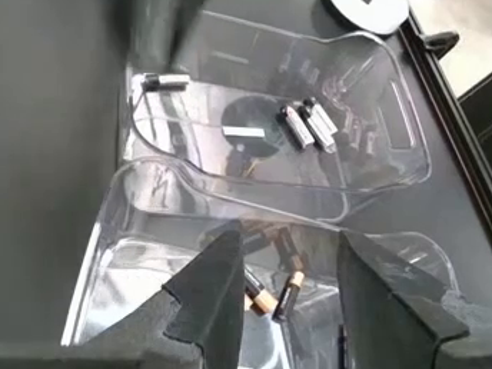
Relative to the jaws, the side-to-side position of the copper-tipped battery seen at (x=292, y=285) is 2.8 centimetres to the right.
For alignment with the silver battery seen at (x=292, y=119), the direction of travel is right.
According to the wrist camera, the copper-tipped battery seen at (x=292, y=285) sits relative to the claw's center line at 16.4 centimetres down.
Counting only the direction the gripper points, the copper-tipped battery seen at (x=292, y=285) is ahead of the jaw tips by 22.6 centimetres.
